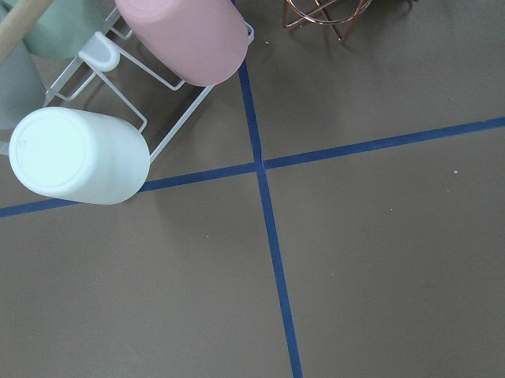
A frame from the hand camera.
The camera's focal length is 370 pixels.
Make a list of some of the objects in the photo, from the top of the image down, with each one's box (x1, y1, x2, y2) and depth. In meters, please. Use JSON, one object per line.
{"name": "pink cup", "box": [115, 0, 248, 86], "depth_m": 0.269}
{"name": "green cup", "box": [2, 0, 107, 59], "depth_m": 0.287}
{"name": "gray cup", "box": [0, 6, 45, 130], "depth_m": 0.293}
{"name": "white wire rack", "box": [44, 8, 254, 163], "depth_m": 0.234}
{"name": "white cup", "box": [9, 107, 150, 205], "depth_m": 0.231}

